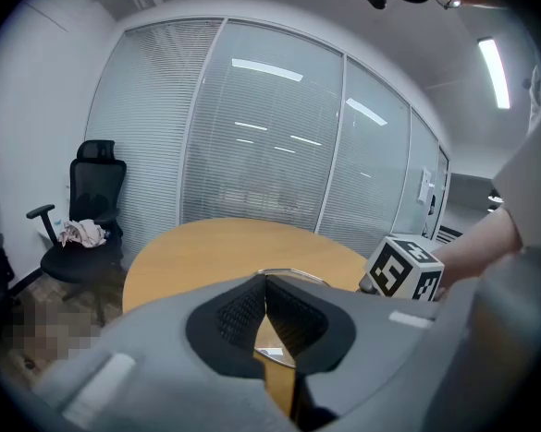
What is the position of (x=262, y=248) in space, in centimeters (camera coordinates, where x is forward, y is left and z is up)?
(59.1, 3.5, -14.1)

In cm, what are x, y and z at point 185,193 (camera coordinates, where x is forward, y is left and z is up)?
(89.2, 60.9, 15.8)

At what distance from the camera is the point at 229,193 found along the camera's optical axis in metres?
0.95

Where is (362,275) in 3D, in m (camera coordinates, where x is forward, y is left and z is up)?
(0.505, -0.384, -0.252)

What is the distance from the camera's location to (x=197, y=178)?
34.59 inches

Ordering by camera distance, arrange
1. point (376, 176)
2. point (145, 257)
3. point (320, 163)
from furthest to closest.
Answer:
1. point (376, 176)
2. point (320, 163)
3. point (145, 257)

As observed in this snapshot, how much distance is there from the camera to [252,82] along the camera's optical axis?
0.74 meters

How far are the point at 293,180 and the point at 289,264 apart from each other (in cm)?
67.3

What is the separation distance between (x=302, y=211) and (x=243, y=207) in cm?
46.1

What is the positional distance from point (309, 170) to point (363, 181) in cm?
57.1

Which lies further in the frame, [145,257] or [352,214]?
[352,214]

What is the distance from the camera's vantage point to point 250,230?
777 mm

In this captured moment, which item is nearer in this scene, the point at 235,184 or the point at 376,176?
the point at 235,184

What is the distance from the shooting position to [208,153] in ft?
2.77

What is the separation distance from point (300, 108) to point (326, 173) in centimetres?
53.8

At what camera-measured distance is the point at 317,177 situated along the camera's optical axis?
103.3cm

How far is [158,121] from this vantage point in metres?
0.69

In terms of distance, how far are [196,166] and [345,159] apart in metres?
1.15

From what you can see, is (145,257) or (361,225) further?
(361,225)

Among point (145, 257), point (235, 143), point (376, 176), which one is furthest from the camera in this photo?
point (376, 176)

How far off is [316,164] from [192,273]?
1.03m

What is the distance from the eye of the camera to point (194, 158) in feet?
2.74

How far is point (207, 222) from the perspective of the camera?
0.75 m
